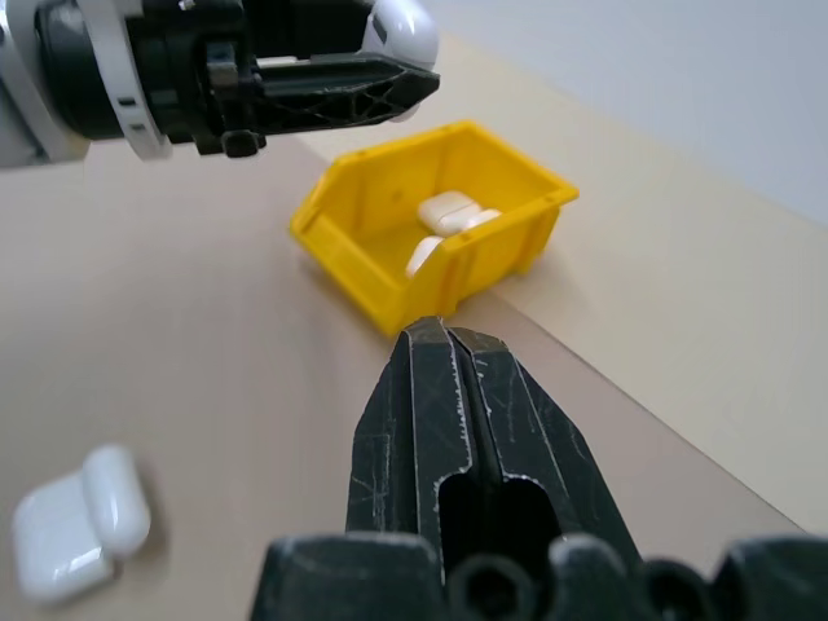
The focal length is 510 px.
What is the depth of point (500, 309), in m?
0.368
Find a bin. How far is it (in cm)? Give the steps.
Location: (357, 223)
Edge pixels: (372, 147), (497, 279)
Apparent span = sqrt((497 - 372)^2 + (279 - 147)^2) = 182 px
Physical span: about 13.0 cm
Depth = focal length * physical span / apparent span = 510 * 13.0 / 182 = 36.4 cm
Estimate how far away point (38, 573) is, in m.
0.200
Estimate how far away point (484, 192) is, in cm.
40.1
